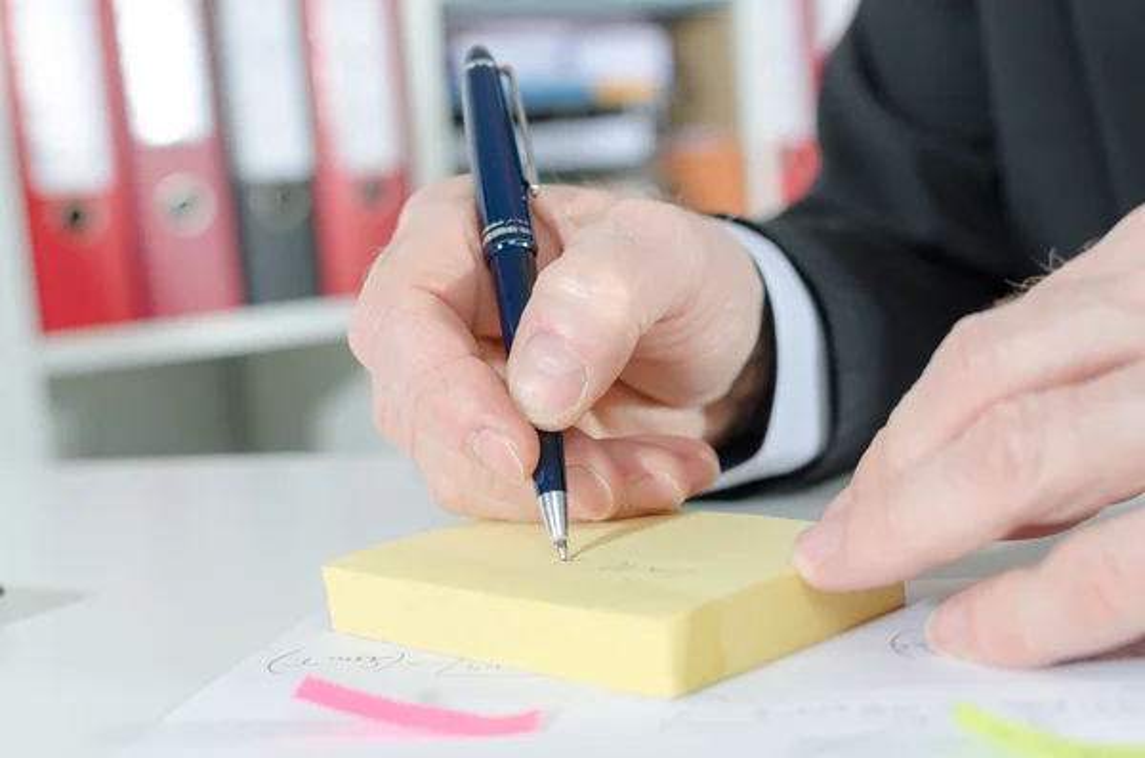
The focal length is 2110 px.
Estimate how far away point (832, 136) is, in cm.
76.9
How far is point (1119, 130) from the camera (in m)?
0.74
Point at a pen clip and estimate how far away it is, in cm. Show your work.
Pixel: (523, 132)
Edge pixels: (506, 65), (537, 193)
Span in pixels = √((537 - 506)² + (193 - 65)²) = 132 px
Real span ≈ 3.7 cm
Distance = focal length · real span / span in pixels = 2110 · 3.7 / 132 = 59.1 cm
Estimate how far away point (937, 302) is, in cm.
68.5
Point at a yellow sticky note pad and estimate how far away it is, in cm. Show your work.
Pixel: (598, 598)
Edge pixels: (329, 592), (901, 604)
Span in pixels = √((901 - 329)² + (604 - 592)²) = 572 px
Real span ≈ 12.7 cm
Distance = focal length · real span / span in pixels = 2110 · 12.7 / 572 = 46.8 cm
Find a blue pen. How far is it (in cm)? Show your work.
Pixel: (512, 241)
Edge pixels: (478, 46), (562, 558)
Span in pixels = √((562 - 478)² + (558 - 46)²) = 519 px
Real span ≈ 14.0 cm
Distance = focal length · real span / span in pixels = 2110 · 14.0 / 519 = 56.9 cm
